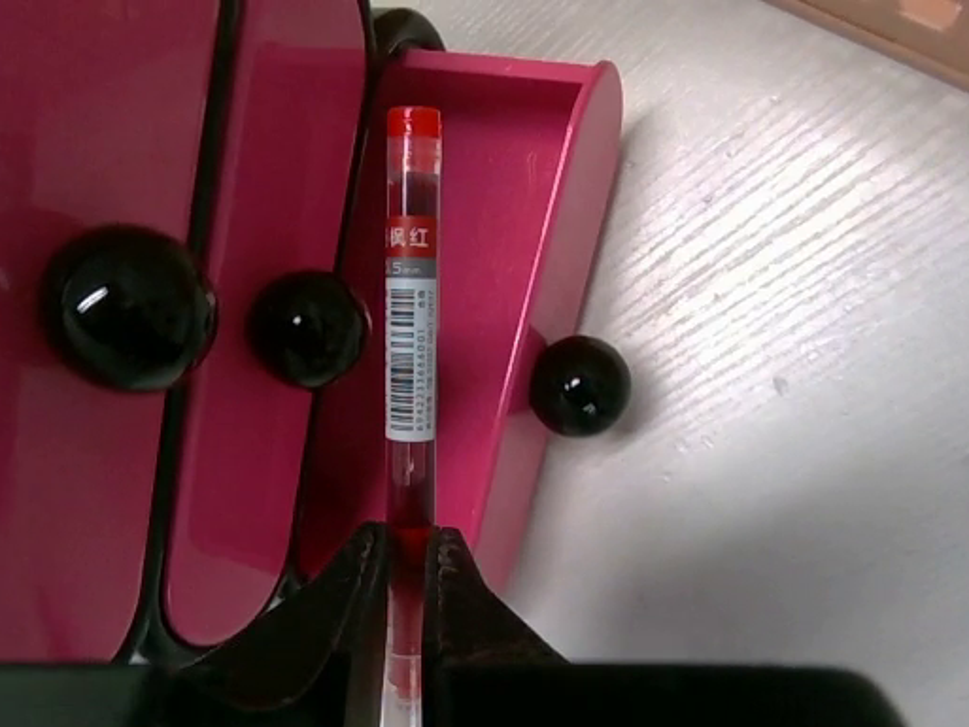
<question>A crop window is centered on the red pen near column 416, row 127. To re-center it on the black knob near column 131, row 303, which way should it slide, left or right?</question>
<answer>left</answer>
<question>If the robot pushed the black knob near column 131, row 303 sideways toward the red pen near column 416, row 127, would it push to the right or left, as seen by the camera?</question>
<answer>right</answer>
